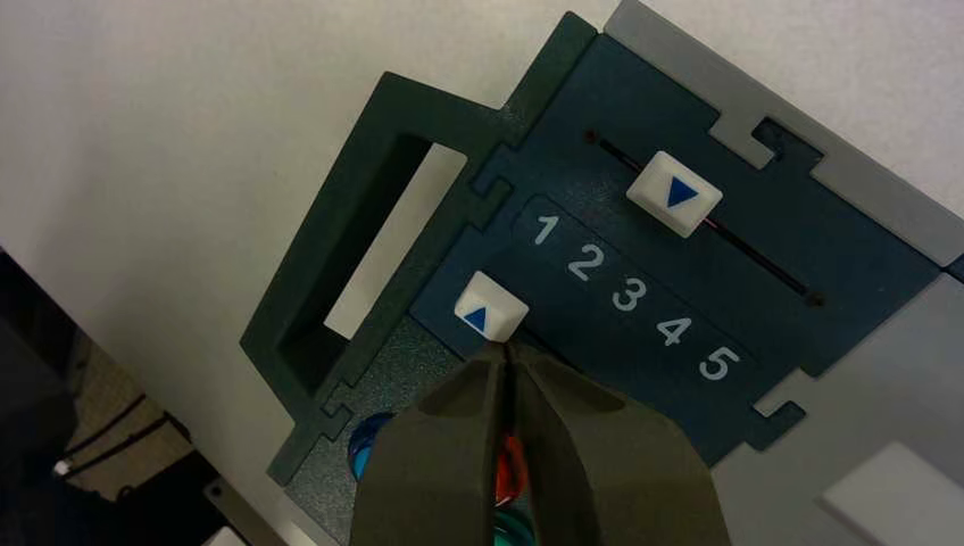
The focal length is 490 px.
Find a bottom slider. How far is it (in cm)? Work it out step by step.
Location: (490, 306)
Endpoints: (464, 290), (517, 329)
Span in the image = sqrt((517 - 464)^2 + (329 - 290)^2) = 66 px
Actual span ≈ 1.9 cm
Distance from the camera = focal length * actual span / span in the image = 490 * 1.9 / 66 = 14.1 cm
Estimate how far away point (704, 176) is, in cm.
12.2
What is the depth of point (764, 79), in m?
0.19
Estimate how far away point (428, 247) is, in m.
0.15
